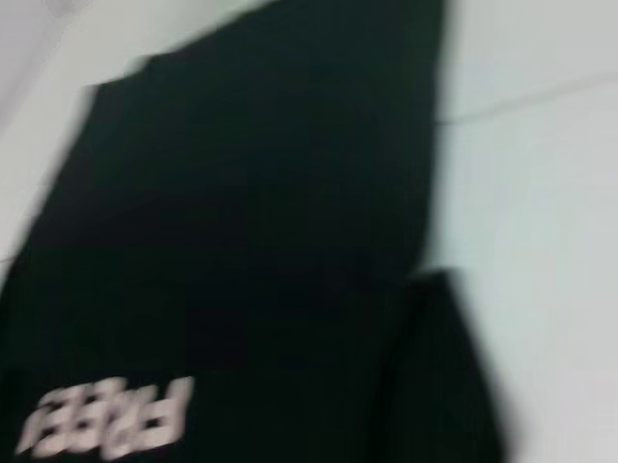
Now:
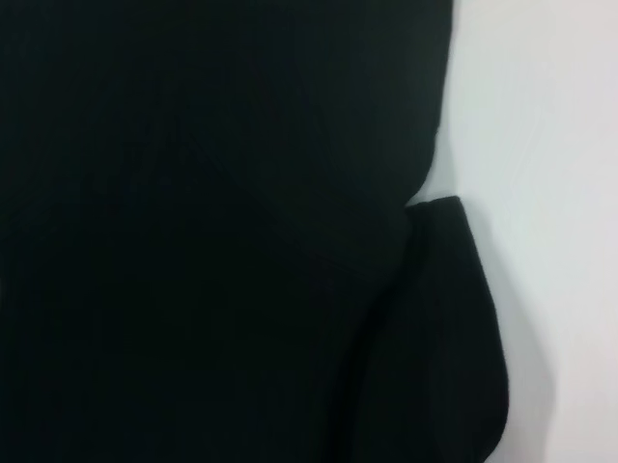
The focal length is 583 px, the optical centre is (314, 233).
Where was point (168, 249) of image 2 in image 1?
[275, 337]
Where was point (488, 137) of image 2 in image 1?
[455, 217]
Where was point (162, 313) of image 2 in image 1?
[275, 377]
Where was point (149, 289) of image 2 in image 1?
[266, 365]
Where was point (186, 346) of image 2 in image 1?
[291, 394]
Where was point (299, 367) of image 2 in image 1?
[358, 392]
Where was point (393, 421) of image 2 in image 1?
[416, 412]
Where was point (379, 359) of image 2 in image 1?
[404, 375]
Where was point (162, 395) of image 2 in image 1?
[281, 427]
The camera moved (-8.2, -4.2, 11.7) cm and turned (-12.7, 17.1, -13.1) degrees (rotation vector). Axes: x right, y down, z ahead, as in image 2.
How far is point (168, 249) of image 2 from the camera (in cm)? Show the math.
In image 1: (275, 337)
Lens distortion: small
With the camera's turn undone = (275, 337) rotated by (12.7, -17.1, 13.1) degrees = (84, 176)
Parallax in x = 84 − 168 = -84 px
Pixels from centre = 84 − 314 = -230 px
Depth = (focal length × move right − pixels from centre × move ahead) ÷ parallax = (583 × (-8.2) − (-230) × 11.7) ÷ (-84) = (-4780.6 − (-2691)) ÷ (-84) = -2089.6 ÷ (-84) = 24.9 cm
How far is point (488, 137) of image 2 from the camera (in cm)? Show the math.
In image 1: (455, 217)
Lens distortion: small
With the camera's turn undone = (455, 217) rotated by (12.7, -17.1, 13.1) degrees = (295, 100)
Parallax in x = 295 − 488 = -193 px
Pixels from centre = 295 − 314 = -19 px
Depth = (focal length × move right − pixels from centre × move ahead) ÷ parallax = (583 × (-8.2) − (-19) × 11.7) ÷ (-193) = (-4780.6 − (-222.3)) ÷ (-193) = -4558.3 ÷ (-193) = 23.6 cm
